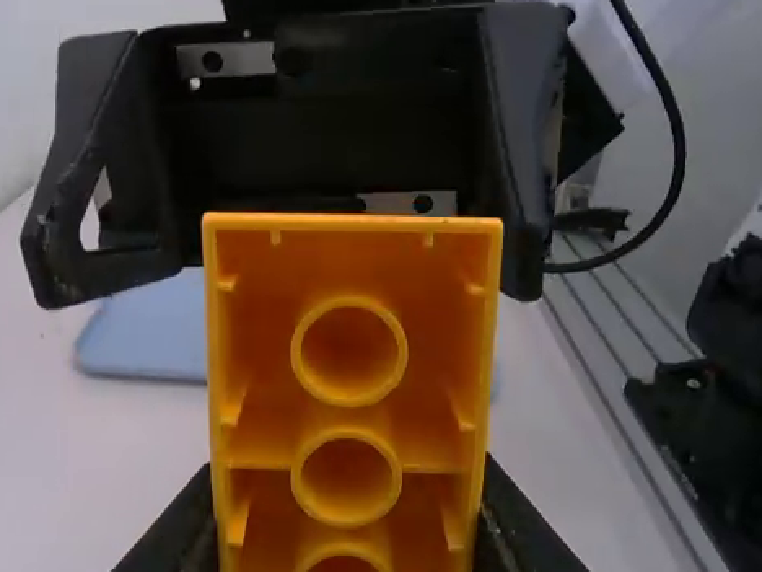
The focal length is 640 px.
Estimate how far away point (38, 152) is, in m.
0.928
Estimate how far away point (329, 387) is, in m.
0.078
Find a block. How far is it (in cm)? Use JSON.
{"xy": [350, 325], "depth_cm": 8.3}
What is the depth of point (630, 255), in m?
0.804
